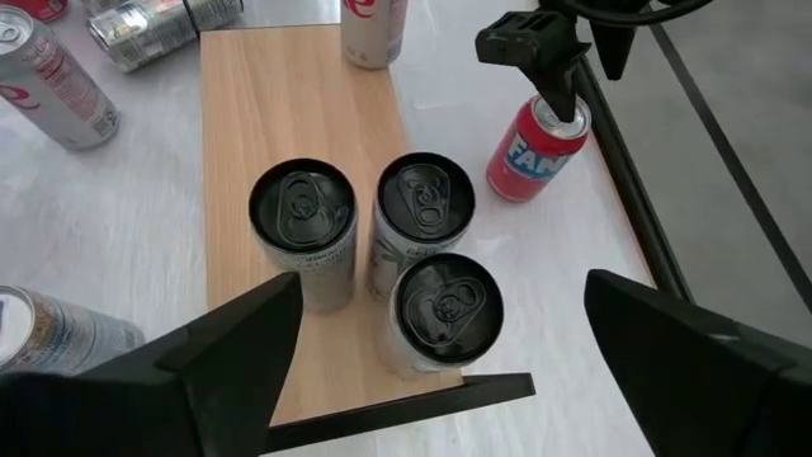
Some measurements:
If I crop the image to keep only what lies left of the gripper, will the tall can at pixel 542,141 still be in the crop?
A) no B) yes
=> A)
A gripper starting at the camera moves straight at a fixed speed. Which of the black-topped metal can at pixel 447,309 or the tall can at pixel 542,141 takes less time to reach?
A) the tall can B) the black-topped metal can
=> B)
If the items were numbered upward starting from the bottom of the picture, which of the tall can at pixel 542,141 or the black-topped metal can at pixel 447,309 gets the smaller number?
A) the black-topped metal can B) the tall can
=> A)
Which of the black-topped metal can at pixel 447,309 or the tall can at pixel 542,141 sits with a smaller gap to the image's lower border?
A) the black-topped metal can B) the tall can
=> A)
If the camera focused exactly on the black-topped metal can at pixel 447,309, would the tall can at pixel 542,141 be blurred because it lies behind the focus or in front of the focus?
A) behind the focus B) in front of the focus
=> A)
